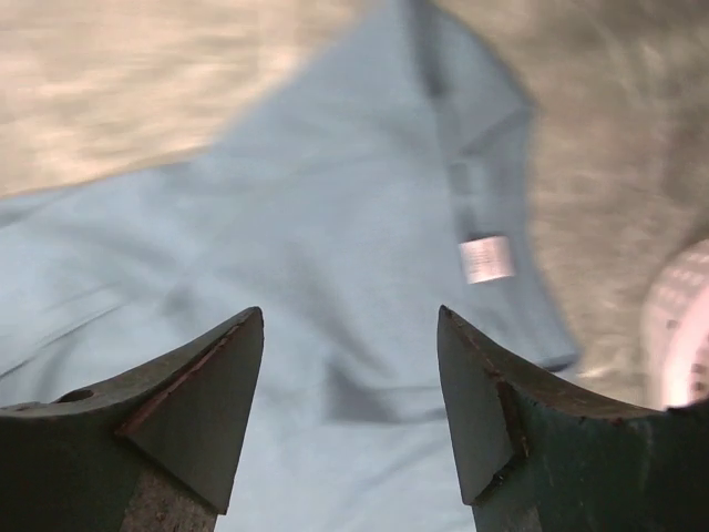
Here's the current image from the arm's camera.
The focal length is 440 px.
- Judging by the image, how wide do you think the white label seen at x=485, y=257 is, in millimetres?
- Approximately 29 millimetres
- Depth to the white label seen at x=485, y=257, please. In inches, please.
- Approximately 10.7 inches
